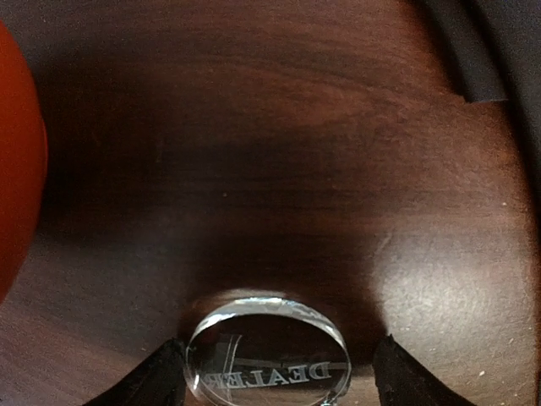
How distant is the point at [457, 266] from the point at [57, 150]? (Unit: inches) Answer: Looks like 5.9 in.
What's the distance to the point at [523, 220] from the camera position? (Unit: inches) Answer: Roughly 3.2 in.
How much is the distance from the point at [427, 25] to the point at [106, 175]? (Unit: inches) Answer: About 4.5 in apart.
